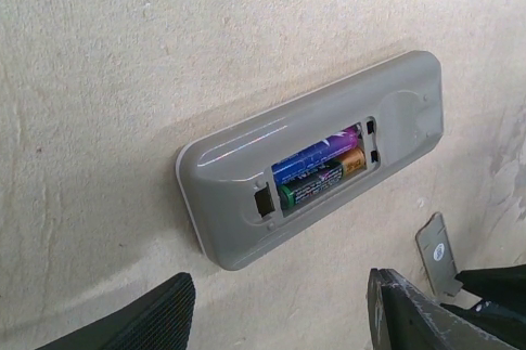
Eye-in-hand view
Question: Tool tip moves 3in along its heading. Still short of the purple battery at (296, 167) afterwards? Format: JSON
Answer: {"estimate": false}

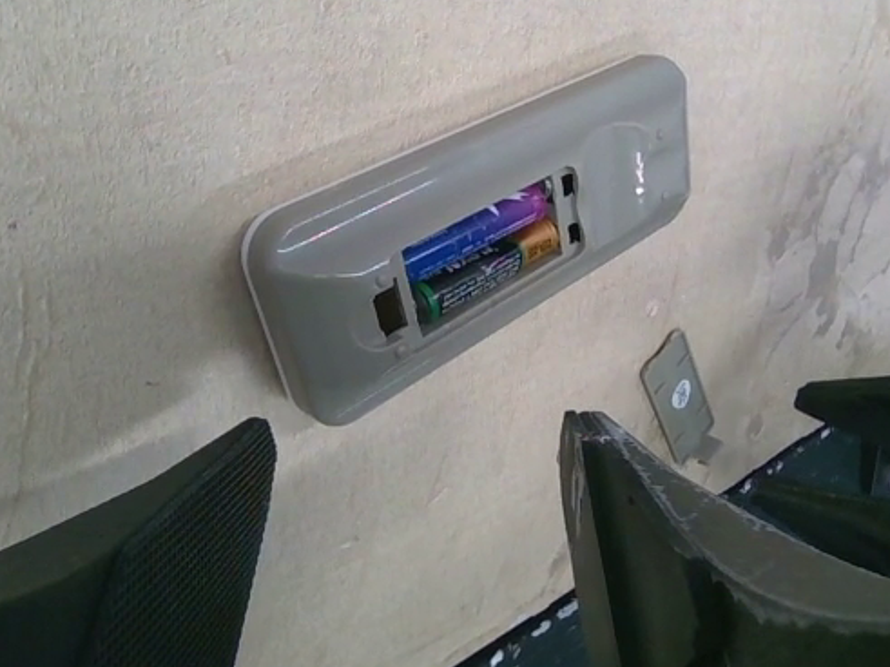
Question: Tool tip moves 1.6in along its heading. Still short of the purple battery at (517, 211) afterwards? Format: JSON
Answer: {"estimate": true}

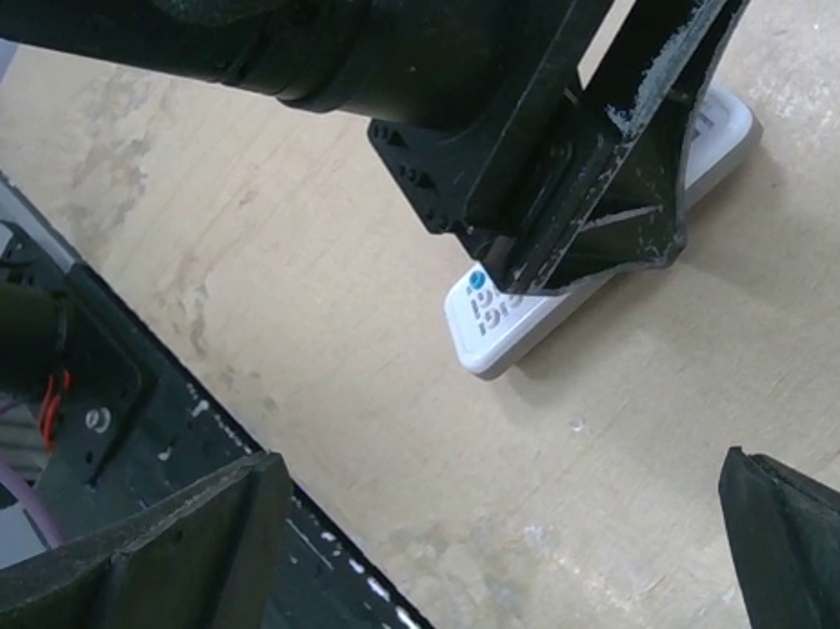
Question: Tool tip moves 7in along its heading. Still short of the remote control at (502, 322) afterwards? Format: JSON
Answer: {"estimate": false}

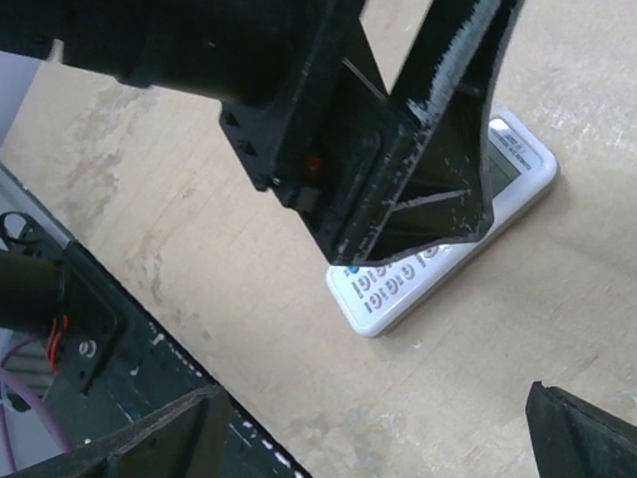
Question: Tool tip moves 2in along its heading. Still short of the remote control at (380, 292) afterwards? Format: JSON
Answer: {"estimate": true}

